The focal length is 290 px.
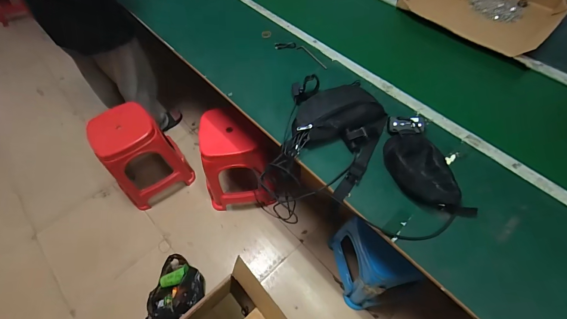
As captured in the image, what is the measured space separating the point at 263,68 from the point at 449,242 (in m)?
0.825

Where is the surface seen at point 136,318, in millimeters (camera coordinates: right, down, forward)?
(-657, 712, 1277)

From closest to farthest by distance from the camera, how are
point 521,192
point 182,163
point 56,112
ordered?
point 521,192 < point 182,163 < point 56,112

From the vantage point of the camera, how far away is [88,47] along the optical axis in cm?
123.1

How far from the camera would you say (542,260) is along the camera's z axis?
2.158 ft

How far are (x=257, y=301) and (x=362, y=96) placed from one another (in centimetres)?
79.2

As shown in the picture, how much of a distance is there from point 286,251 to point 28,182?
150.1 centimetres

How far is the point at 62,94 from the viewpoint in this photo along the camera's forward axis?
2.032 metres

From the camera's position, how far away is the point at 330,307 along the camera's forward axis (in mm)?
1275

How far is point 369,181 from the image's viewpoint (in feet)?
2.517

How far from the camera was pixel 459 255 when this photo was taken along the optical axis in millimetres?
757

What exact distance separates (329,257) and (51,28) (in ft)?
5.024

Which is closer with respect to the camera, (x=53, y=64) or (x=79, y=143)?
(x=79, y=143)

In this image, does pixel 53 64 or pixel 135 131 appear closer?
pixel 135 131

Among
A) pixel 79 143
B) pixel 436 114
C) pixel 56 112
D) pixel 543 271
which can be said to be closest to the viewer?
pixel 543 271

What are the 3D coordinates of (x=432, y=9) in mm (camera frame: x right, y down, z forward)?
(634, -640, 1216)

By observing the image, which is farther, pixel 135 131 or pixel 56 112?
pixel 56 112

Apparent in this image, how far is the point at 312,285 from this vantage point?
132.2 centimetres

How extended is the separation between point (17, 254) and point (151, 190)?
719 mm

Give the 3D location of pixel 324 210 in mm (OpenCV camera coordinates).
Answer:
(204, 255, 1437)

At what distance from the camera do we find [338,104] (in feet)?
2.678

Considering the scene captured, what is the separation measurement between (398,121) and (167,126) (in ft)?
4.775

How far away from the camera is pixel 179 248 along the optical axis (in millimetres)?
1438
